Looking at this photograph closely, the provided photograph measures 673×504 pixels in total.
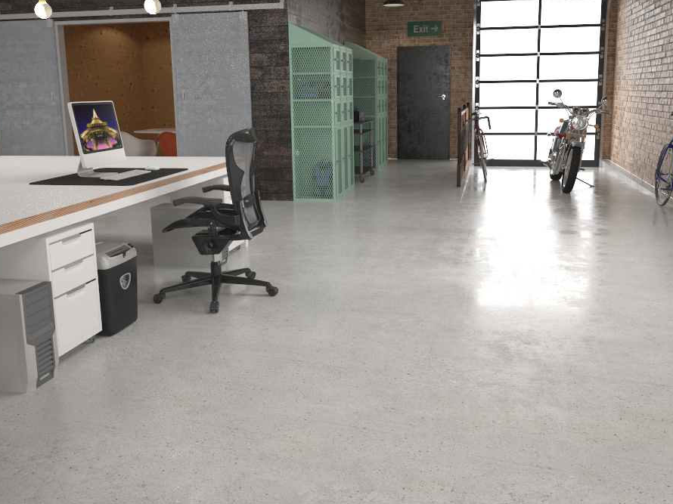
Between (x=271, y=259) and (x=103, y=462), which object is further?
(x=271, y=259)

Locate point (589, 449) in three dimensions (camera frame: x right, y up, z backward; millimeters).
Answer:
(925, -720, -2483)

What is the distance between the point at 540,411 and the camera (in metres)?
2.77

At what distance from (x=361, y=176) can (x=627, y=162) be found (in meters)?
4.29

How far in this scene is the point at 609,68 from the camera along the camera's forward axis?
11.5 m

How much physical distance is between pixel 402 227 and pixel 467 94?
6581 mm

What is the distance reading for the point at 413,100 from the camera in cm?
1235

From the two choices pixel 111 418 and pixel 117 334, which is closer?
pixel 111 418

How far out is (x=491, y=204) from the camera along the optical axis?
7592 millimetres

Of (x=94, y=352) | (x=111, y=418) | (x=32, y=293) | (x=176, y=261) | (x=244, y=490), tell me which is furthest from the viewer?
(x=176, y=261)

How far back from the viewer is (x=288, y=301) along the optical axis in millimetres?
4271

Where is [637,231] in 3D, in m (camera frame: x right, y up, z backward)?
(2.74, 0.19, -6.04)

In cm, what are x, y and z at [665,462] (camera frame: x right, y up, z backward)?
(116, -74, -238)

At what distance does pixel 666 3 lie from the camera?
804cm

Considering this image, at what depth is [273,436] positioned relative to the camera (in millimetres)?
2634

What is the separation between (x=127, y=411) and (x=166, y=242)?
2422 mm

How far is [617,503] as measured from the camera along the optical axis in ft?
7.11

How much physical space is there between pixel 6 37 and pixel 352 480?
8.17 m

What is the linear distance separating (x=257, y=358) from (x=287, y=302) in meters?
0.89

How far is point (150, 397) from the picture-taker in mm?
2995

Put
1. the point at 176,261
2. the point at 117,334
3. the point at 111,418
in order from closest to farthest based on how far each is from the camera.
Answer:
the point at 111,418 < the point at 117,334 < the point at 176,261

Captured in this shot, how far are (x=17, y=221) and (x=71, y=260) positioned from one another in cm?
45

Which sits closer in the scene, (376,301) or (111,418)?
(111,418)
